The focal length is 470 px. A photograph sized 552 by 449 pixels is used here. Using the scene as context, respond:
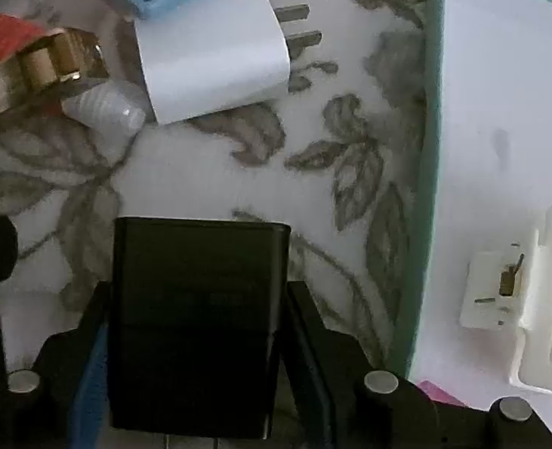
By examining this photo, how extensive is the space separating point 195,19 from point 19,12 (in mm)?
89

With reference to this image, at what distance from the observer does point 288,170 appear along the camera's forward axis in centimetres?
14.1

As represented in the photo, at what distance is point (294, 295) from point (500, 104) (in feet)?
0.34

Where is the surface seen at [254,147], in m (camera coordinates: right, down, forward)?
(-0.007, -0.024, 0.143)

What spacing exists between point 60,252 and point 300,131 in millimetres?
84

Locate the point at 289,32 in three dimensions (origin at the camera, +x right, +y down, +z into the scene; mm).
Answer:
(6, -68, 155)

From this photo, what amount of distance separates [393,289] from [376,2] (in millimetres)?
107

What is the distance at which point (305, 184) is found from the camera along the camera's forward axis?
141 millimetres

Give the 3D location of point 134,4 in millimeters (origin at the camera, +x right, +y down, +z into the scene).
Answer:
(-37, -59, 111)

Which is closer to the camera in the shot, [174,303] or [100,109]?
[174,303]

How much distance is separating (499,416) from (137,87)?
0.13 meters

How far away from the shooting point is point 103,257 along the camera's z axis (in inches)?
5.14

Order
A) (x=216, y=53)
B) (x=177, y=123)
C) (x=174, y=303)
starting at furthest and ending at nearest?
(x=177, y=123) → (x=216, y=53) → (x=174, y=303)

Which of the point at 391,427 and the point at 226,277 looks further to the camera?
the point at 226,277

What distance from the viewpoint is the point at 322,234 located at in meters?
0.14

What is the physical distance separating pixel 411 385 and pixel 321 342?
0.02m

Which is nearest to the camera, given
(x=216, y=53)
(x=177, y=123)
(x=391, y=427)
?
(x=391, y=427)

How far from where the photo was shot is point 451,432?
0.08m

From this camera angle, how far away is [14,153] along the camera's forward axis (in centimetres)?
13.6

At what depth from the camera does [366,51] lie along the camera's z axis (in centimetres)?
15.6

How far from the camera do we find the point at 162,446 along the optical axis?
11.7 centimetres

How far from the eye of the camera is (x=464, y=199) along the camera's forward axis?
5.53 inches

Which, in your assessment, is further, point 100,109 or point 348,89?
point 348,89
